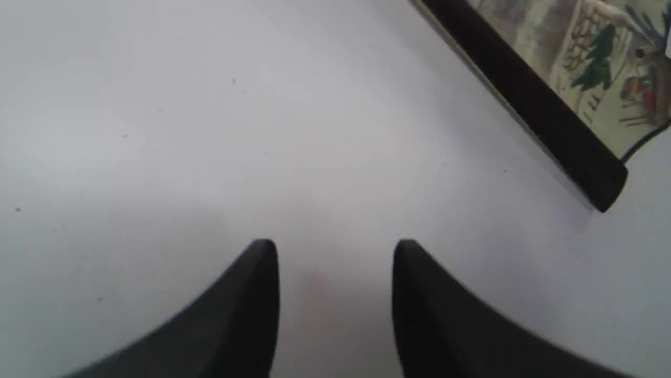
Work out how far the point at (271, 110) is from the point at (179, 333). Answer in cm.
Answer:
14.1 cm
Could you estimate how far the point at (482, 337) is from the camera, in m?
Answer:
0.073 m
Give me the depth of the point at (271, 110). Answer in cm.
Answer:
20.7 cm
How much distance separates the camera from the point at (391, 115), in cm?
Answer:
22.9 cm
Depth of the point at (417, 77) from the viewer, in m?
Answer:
0.235 m
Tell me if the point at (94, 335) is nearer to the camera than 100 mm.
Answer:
no
